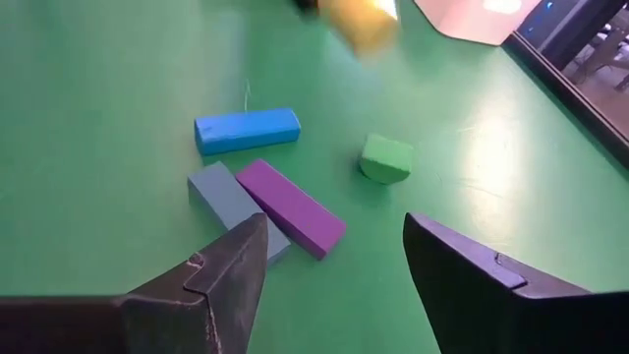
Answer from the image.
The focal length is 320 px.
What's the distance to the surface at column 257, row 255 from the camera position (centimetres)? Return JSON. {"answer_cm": 8.7}
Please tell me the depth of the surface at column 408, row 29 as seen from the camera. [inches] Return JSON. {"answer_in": 18.1}
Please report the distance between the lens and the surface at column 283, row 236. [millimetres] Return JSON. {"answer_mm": 187}
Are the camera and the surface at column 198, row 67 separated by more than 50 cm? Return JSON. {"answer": false}
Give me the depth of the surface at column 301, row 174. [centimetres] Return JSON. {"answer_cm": 23.9}
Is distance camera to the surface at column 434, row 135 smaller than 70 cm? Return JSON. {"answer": true}
